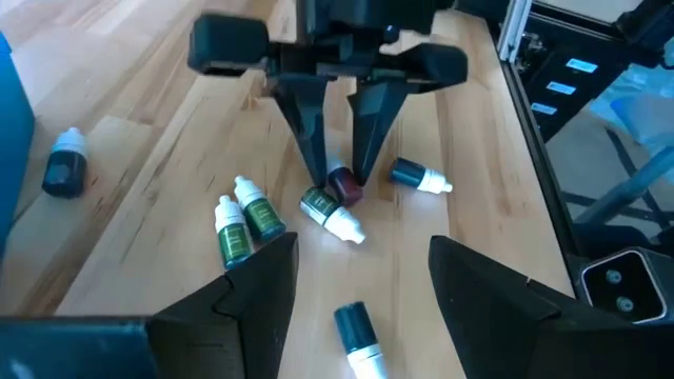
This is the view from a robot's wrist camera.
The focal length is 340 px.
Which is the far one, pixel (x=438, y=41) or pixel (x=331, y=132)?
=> Pixel (x=438, y=41).
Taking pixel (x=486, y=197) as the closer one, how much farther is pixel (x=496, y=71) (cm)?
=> 13.2 cm.
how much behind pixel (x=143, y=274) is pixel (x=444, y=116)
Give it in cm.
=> 15.2 cm.
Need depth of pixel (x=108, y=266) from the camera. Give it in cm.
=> 18.7 cm.
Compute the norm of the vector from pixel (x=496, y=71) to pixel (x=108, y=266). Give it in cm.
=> 44.0 cm.
